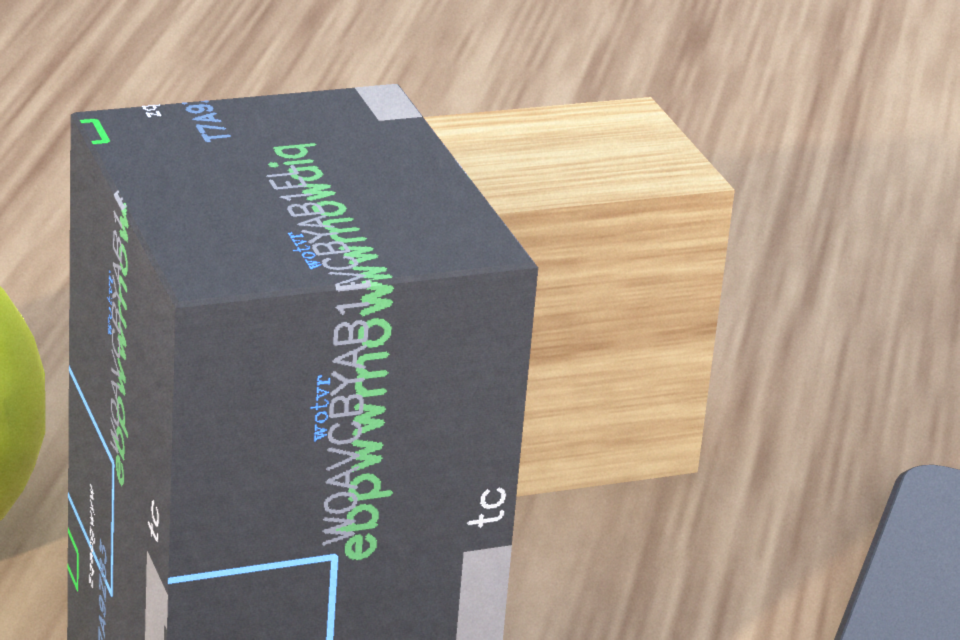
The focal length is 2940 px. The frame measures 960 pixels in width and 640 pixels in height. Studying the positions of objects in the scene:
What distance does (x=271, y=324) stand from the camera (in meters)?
0.51

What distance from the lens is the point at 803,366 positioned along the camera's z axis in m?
0.76

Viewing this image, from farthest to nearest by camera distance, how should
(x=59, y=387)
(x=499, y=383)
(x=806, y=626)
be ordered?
(x=59, y=387) > (x=806, y=626) > (x=499, y=383)

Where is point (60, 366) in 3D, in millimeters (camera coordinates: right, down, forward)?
(-104, 12, 730)

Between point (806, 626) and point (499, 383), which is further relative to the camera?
point (806, 626)

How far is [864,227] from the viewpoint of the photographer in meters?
0.83

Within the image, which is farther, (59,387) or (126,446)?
(59,387)

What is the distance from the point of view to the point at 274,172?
546 millimetres

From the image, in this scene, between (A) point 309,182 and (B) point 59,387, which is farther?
(B) point 59,387

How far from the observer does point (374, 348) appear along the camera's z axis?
519mm

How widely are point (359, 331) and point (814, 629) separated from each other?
0.18 metres

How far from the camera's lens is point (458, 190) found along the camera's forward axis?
0.55 m

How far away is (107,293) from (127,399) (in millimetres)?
21

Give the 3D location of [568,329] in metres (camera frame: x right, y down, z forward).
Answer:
(0.020, 0.002, 0.675)

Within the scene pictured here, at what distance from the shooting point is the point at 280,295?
1.664 ft

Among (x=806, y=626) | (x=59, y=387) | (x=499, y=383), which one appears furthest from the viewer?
(x=59, y=387)

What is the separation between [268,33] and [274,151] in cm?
36.5

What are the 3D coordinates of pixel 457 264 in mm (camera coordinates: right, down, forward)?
(-4, -10, 520)

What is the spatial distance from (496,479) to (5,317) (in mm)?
141

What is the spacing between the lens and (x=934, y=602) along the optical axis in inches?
25.76

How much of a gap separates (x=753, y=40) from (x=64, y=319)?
11.09 inches

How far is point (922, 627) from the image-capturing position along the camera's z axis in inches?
25.42

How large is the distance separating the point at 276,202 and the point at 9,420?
11.7 cm
